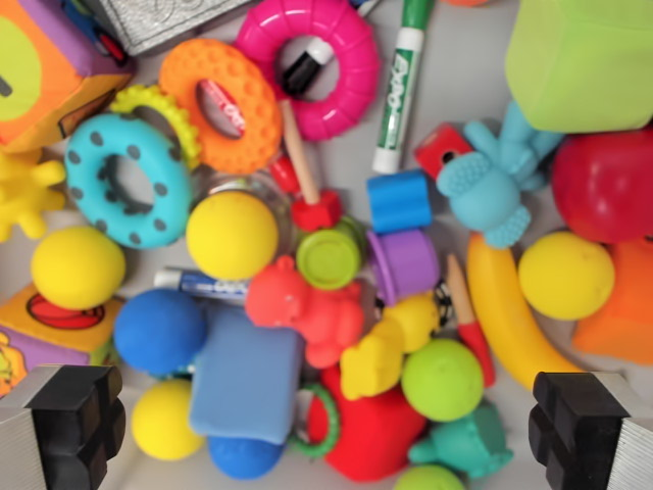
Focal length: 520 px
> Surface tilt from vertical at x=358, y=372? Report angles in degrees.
41
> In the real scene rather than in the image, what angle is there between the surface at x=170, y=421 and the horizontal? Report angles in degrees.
31
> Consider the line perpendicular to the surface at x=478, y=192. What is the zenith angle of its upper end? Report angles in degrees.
11
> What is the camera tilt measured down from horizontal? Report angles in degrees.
71
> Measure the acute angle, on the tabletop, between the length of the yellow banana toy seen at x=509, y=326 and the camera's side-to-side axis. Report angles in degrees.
56
